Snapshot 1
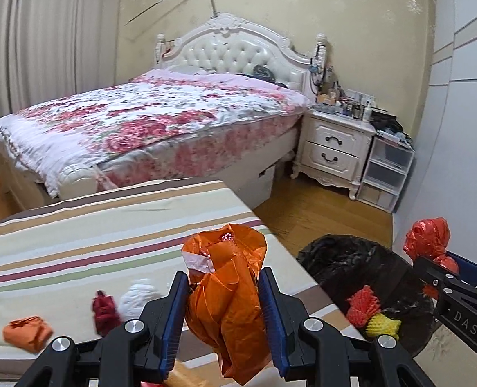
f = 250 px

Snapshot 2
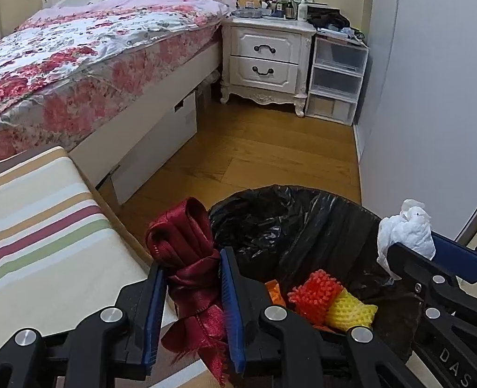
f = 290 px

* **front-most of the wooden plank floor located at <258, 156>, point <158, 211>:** point <158, 211>
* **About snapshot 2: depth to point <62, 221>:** 20.7 centimeters
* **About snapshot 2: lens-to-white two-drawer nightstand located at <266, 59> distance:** 151.6 centimeters
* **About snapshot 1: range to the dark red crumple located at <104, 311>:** 17.5 centimeters
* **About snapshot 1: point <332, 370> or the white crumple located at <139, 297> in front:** point <332, 370>
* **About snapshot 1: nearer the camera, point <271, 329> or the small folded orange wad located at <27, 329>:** point <271, 329>
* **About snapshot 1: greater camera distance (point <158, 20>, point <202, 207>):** point <158, 20>
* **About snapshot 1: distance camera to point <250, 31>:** 195.3 centimeters
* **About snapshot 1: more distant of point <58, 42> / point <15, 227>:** point <58, 42>
